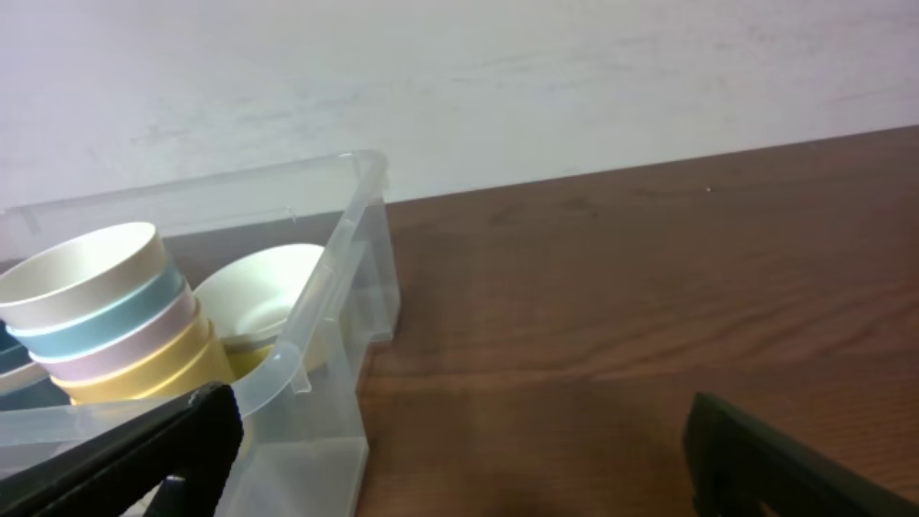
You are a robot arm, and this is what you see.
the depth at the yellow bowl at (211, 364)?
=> approximately 0.24 metres
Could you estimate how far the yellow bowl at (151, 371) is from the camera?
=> approximately 0.21 metres
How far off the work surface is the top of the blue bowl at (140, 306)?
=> approximately 0.15 metres
